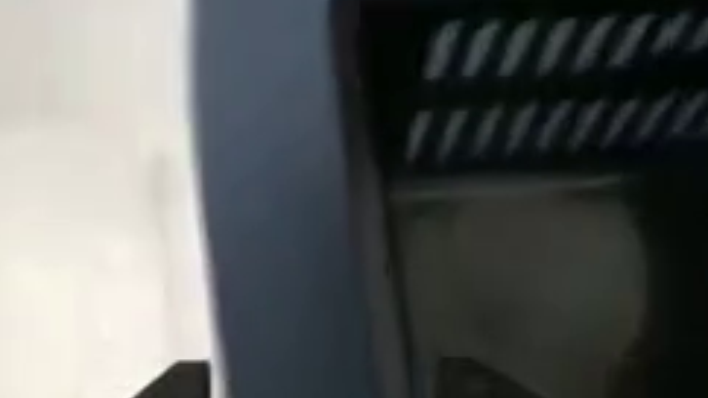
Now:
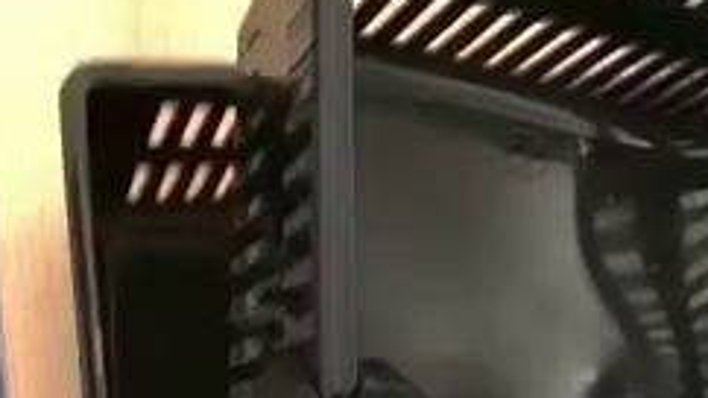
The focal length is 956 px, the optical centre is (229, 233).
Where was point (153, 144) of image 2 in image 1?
moved
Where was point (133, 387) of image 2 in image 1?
moved
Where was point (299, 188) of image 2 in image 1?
moved
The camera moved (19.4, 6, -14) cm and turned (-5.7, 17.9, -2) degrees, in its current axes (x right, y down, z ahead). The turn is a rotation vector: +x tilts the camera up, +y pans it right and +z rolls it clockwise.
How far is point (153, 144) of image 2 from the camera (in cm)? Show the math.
Match in image 1: it moved, so can't triangulate
Estimated depth ≈ 17.4 cm
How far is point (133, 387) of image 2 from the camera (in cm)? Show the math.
Match in image 1: it moved, so can't triangulate
Estimated depth ≈ 17.4 cm
